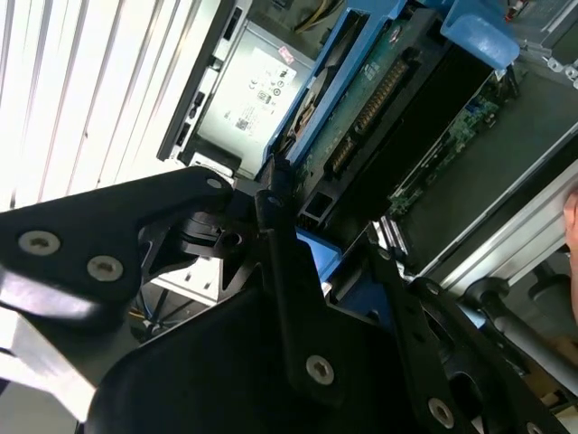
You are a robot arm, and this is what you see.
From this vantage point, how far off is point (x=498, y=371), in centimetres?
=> 9.1 centimetres
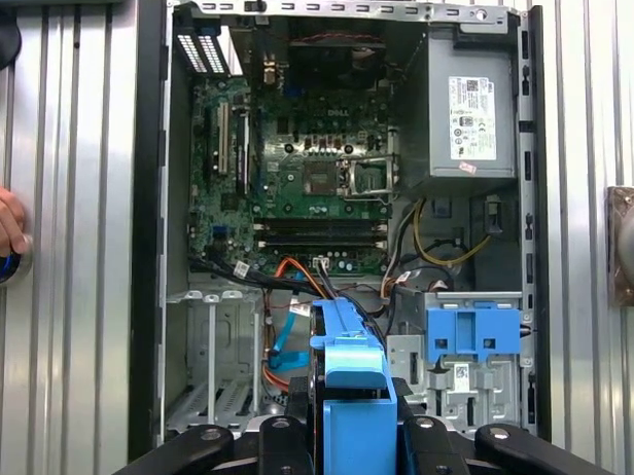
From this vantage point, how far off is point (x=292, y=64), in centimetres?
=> 41.1 centimetres
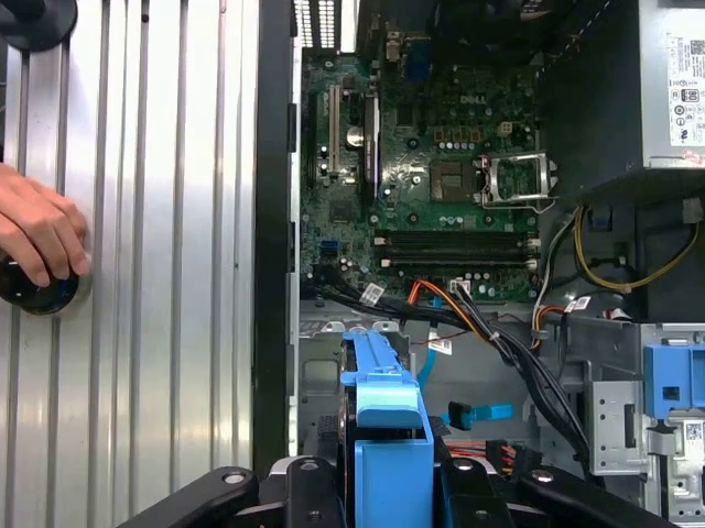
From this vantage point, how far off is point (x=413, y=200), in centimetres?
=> 42.9 centimetres
